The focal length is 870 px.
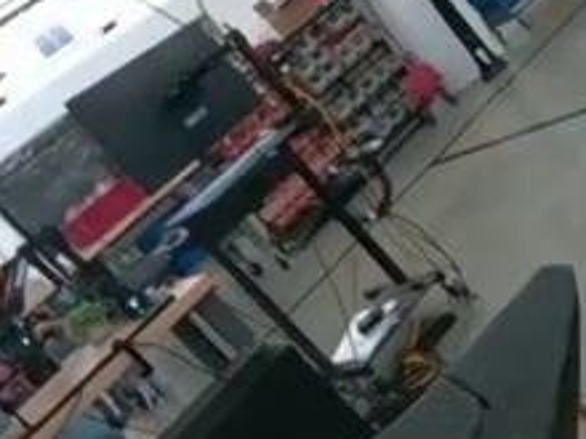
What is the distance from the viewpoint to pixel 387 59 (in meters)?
5.71

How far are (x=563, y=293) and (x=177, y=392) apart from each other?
12.020 ft

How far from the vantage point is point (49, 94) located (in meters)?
4.90

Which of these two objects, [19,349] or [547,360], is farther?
[19,349]

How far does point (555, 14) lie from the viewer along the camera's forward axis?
5.93m

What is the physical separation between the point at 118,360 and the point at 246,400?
592mm

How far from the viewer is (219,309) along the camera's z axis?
349.8 cm

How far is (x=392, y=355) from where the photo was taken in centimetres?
347.0

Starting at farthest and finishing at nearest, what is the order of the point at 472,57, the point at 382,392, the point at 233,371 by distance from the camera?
the point at 472,57 → the point at 382,392 → the point at 233,371

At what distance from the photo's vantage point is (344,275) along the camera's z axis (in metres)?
4.57

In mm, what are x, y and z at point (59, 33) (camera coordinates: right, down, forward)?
(-1189, -998, 4946)

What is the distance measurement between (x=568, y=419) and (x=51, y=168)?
4.52 meters

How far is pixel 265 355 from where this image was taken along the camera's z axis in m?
2.64

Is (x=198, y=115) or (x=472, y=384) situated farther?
(x=198, y=115)

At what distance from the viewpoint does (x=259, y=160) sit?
368.8 cm

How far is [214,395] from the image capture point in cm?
254.8

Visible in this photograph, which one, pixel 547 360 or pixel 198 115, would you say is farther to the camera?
pixel 198 115

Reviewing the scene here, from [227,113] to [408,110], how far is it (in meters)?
2.44

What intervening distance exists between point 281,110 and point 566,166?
1351 millimetres

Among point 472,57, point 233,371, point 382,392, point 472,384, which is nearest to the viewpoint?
point 472,384

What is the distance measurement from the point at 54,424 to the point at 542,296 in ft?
9.20

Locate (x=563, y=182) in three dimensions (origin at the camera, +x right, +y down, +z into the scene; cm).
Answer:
(123.2, -16.4, 382.3)

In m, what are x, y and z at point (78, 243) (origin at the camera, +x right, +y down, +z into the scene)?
(-0.825, 0.087, 3.817)
